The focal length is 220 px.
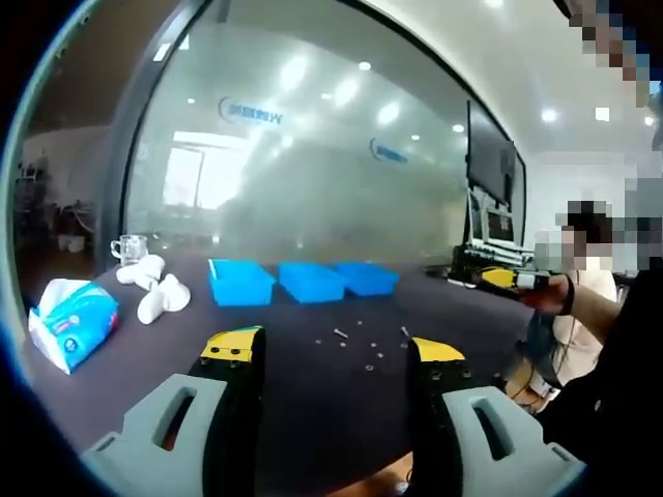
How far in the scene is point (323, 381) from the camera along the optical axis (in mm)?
210

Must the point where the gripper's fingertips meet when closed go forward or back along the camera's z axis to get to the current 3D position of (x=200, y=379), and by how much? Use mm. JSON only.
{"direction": "back", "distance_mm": 66}

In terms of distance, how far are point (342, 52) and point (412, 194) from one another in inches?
31.95

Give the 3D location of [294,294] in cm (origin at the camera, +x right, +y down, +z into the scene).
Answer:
(-9.3, 11.7, 45.8)

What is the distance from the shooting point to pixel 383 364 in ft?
0.825

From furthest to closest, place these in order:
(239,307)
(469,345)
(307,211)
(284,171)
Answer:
(307,211) → (284,171) → (239,307) → (469,345)

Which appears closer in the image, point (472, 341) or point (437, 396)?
point (437, 396)

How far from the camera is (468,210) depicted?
0.808m

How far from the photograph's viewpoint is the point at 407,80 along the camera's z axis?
970 mm

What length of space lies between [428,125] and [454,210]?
58.6cm

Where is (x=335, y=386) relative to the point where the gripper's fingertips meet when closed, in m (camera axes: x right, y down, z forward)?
(-0.001, 0.110, 0.078)

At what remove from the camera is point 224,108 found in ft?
1.892

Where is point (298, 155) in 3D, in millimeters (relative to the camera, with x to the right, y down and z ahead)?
(-143, -309, 752)

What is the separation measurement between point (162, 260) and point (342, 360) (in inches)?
17.68

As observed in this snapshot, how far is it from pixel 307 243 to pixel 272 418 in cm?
70.2

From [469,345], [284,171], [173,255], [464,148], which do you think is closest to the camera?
[469,345]

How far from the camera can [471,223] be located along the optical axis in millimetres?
801

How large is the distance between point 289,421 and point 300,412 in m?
0.017

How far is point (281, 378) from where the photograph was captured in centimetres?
20.3

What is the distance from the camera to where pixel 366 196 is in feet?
3.058

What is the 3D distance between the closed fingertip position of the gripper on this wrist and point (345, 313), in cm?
30.9

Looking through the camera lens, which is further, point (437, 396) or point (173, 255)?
point (173, 255)

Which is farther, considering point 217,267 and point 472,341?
point 217,267

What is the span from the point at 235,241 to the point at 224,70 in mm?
640

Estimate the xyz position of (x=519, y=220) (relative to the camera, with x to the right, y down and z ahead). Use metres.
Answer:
(2.522, -0.284, 2.271)

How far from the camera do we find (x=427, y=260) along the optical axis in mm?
1229

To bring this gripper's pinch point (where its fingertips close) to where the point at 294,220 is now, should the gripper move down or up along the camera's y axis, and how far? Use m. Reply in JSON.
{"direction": "up", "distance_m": 0.125}
